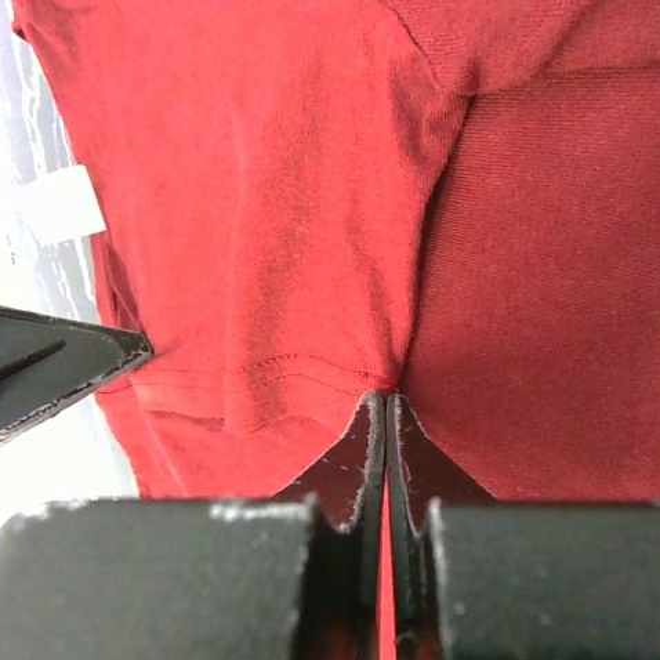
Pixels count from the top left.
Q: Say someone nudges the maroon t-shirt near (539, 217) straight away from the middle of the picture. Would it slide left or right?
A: right
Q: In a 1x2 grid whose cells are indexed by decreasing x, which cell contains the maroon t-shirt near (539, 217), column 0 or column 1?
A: column 0
